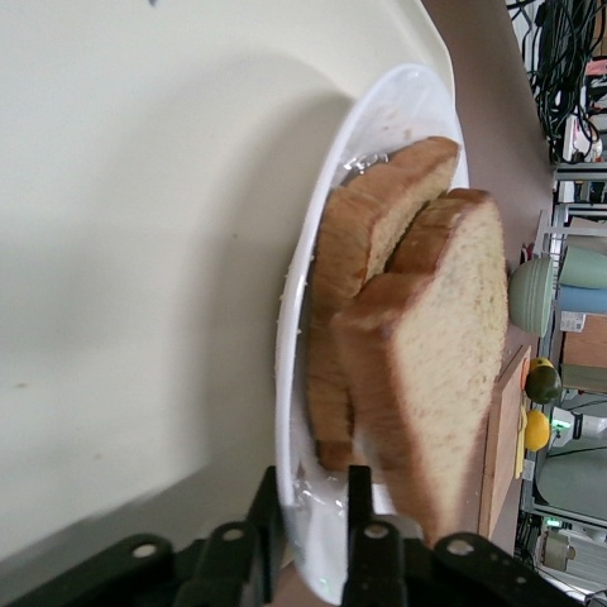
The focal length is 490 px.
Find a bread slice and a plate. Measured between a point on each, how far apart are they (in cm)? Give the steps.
Bread slice: pixel (419, 338), depth: about 15.9 cm
Plate: pixel (409, 106), depth: about 20.2 cm
Difference in the image plane: about 9.3 cm
Depth difference = 20.2 - 15.9 = 4.3 cm
Straight-line distance = sqrt(difference in the image plane^2 + depth difference^2) = sqrt(9.3^2 + 4.3^2) = 10.2 cm
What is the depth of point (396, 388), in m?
0.153
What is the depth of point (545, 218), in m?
1.105
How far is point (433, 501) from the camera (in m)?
0.186
